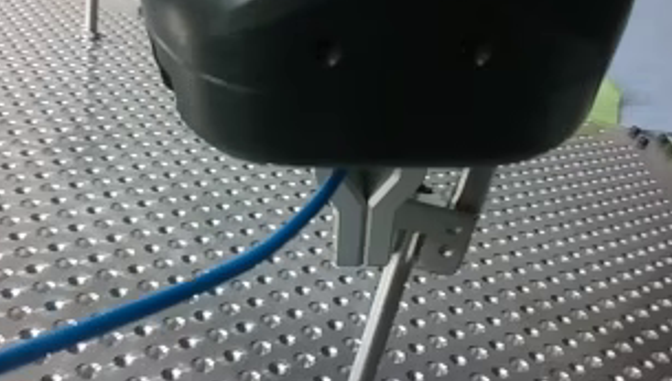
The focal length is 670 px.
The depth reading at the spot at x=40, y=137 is 16 inches.
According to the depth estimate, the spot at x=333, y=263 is 14 inches from the camera.
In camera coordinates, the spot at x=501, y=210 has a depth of 19 inches.
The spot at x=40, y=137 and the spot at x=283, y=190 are 6 inches apart.
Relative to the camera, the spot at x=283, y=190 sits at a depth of 17 inches.
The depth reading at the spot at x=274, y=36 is 3 inches.
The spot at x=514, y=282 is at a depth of 15 inches.
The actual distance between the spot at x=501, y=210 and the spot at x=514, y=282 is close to 4 inches.
